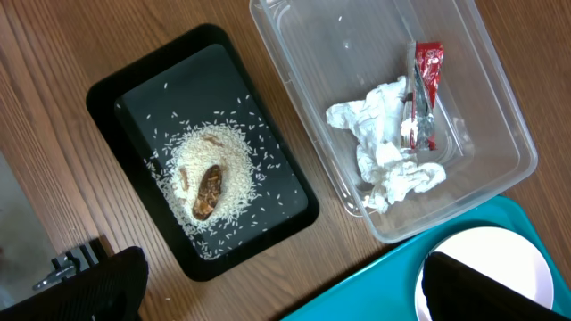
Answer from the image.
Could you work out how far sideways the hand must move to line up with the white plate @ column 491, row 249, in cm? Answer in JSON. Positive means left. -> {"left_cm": -28.2}
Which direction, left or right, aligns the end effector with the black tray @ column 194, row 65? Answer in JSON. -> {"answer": "left"}
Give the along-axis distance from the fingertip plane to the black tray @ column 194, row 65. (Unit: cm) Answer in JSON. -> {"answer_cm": 31.3}
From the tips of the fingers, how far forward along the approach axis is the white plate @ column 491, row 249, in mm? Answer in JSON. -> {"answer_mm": 232}
